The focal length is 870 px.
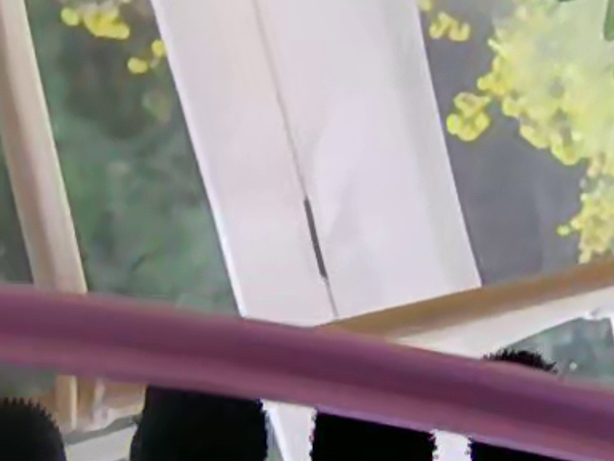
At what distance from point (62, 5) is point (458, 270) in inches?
8.84

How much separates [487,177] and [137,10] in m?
0.19

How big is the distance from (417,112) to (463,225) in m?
0.06

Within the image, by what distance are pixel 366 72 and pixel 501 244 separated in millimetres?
115

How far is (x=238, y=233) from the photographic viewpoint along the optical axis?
42.9cm

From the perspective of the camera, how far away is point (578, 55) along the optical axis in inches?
19.36

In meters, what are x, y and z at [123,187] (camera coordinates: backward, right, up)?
(-0.415, -0.081, 0.018)

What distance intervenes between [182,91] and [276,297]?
10.4 centimetres

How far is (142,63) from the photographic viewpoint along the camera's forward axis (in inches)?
16.54

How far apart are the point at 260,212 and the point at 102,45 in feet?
0.33

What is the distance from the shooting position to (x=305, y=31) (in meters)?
0.44

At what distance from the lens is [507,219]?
475mm

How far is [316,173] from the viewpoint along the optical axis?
443mm

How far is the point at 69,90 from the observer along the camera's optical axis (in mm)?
412

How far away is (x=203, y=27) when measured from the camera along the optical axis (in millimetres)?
429

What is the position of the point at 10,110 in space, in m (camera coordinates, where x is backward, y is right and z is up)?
(-0.292, -0.090, 0.035)

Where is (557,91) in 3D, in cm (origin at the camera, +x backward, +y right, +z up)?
(-48.8, 14.0, 7.6)

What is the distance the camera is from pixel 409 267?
1.496ft
